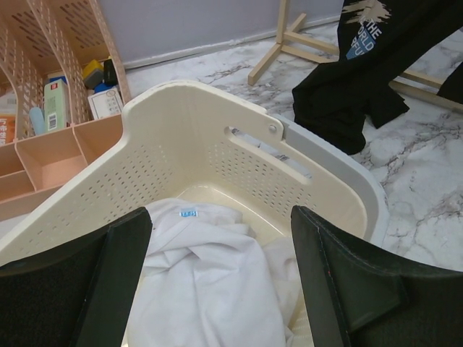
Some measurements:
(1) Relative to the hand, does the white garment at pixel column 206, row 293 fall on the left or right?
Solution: Left.
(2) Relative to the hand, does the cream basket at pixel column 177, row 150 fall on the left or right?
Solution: Left.
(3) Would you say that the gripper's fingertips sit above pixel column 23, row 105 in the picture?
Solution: No.
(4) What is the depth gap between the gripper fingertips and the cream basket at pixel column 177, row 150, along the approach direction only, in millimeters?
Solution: 187 millimeters.
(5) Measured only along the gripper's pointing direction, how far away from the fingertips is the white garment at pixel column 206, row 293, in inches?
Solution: 0.9 inches.
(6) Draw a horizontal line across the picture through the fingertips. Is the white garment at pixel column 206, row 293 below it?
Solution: Yes.
